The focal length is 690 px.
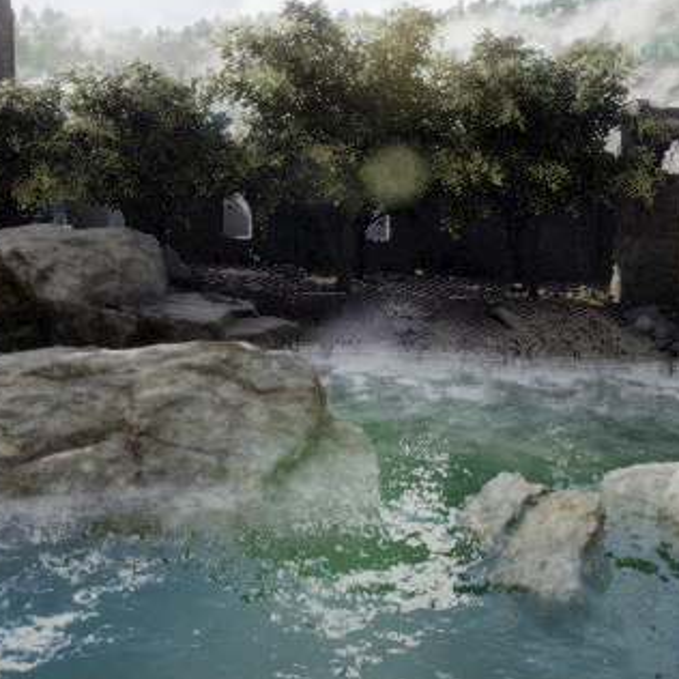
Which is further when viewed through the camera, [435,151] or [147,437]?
[435,151]

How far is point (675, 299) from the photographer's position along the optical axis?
1173 inches

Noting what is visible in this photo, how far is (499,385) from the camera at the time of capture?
22.6m

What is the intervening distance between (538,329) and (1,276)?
748 inches

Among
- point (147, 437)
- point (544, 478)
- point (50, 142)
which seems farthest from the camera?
point (50, 142)

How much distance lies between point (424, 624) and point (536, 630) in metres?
1.69

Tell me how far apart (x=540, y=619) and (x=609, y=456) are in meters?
8.68

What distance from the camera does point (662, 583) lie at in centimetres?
1264

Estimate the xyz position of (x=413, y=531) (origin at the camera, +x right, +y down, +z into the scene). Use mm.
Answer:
(1522, 3731, 14254)

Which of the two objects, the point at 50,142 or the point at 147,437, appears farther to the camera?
the point at 50,142

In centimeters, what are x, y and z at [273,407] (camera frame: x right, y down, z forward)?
(-120, 120, 1341)

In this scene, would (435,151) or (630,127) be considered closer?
(435,151)

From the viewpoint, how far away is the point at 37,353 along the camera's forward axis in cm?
1380

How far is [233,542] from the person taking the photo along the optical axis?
1177 cm

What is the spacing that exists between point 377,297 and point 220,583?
18729 millimetres

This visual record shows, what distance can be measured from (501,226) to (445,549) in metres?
31.9

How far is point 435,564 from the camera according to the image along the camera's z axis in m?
13.0

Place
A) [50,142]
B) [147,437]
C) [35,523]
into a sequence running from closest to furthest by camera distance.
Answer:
[35,523] → [147,437] → [50,142]

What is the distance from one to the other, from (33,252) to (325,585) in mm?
13394

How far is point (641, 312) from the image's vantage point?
30064mm

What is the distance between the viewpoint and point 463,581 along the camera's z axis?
1244 cm

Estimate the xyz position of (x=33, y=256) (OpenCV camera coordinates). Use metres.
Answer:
(-8.56, -2.44, 19.76)

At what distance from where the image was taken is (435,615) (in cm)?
1141
